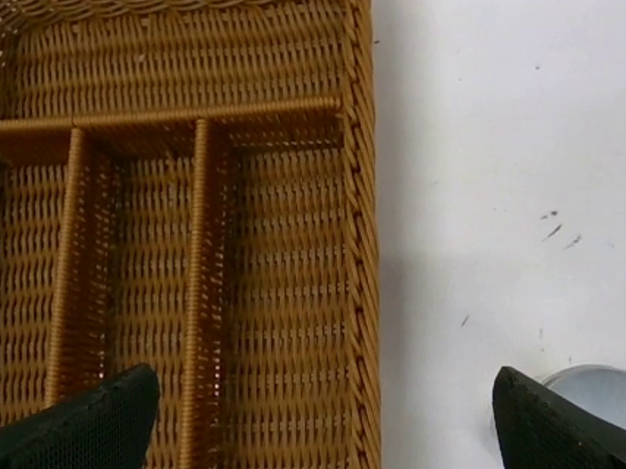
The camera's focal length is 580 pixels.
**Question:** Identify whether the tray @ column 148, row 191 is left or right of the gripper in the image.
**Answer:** left

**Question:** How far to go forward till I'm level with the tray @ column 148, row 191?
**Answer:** 23.4 centimetres

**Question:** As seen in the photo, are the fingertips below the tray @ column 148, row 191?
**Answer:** yes

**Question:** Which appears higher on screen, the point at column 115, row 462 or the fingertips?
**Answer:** the fingertips

